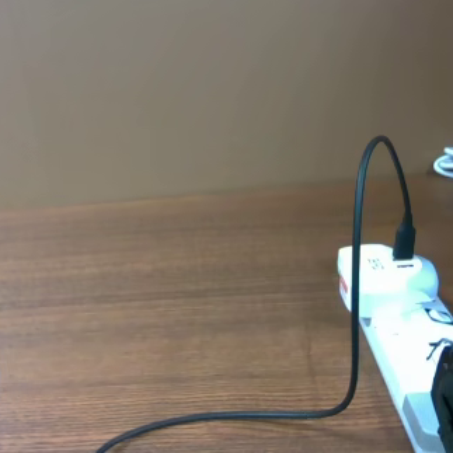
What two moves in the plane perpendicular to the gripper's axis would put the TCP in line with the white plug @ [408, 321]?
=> Move the gripper 14.0 centimetres right and 14.8 centimetres down.
